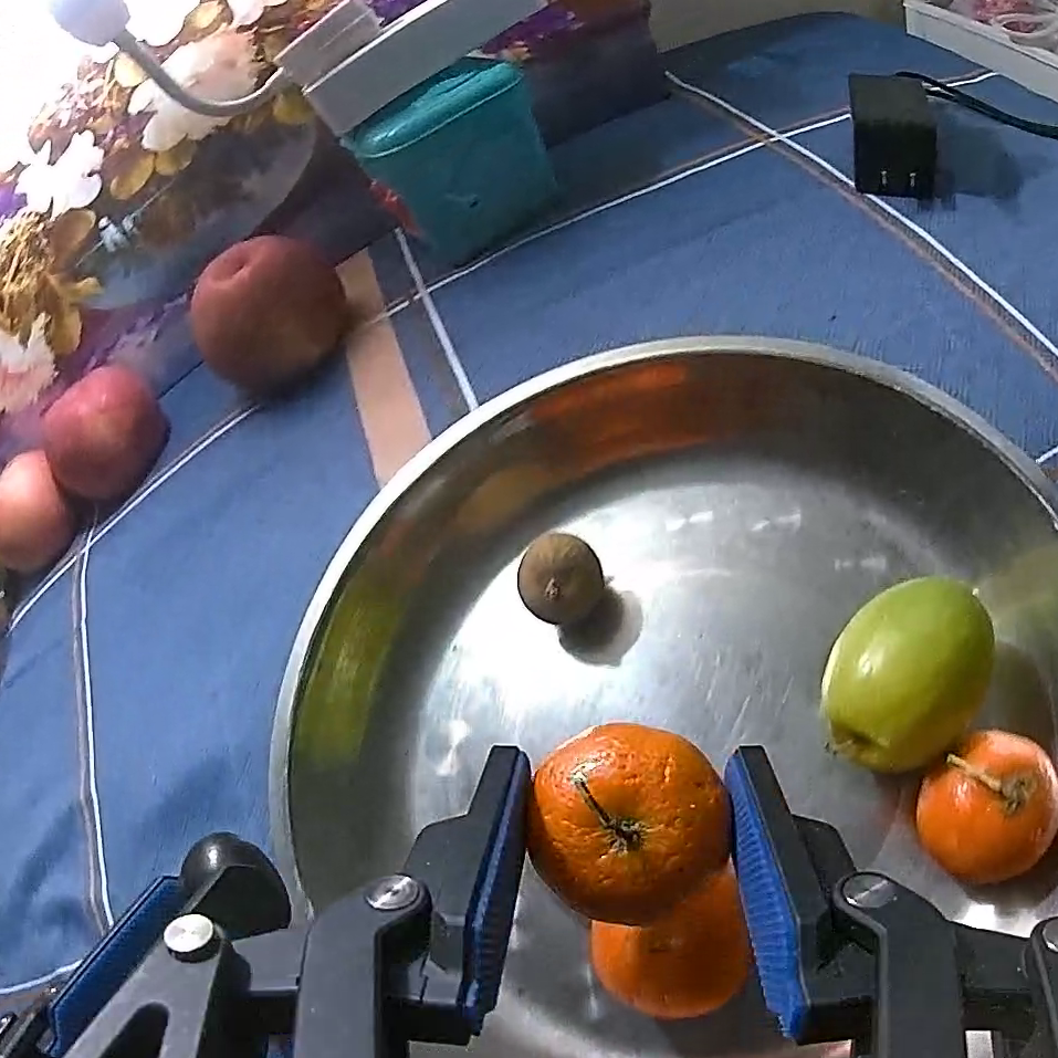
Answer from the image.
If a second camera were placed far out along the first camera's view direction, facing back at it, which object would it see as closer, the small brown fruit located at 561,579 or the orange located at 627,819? the small brown fruit
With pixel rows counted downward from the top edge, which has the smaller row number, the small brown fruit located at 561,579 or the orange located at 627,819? the small brown fruit
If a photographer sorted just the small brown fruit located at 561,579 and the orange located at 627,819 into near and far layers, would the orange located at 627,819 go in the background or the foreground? the foreground
